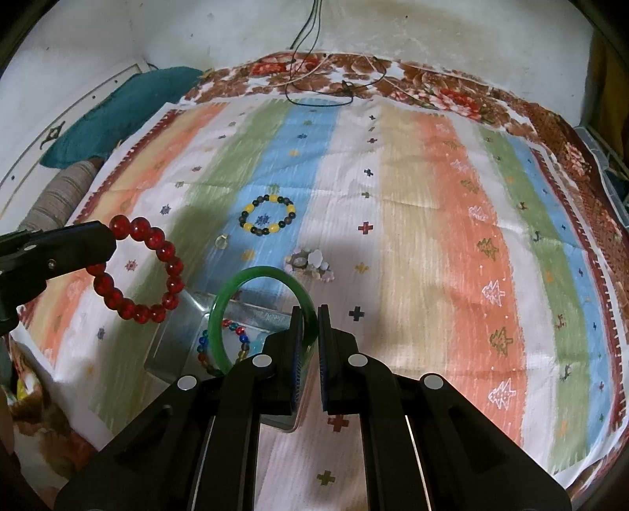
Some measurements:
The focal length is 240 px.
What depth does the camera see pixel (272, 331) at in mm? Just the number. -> 236
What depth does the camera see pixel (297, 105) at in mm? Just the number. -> 539
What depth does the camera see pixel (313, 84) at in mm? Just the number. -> 619
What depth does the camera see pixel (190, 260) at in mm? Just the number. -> 296
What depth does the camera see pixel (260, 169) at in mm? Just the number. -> 395
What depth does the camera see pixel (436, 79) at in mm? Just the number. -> 571
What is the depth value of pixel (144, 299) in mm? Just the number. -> 260
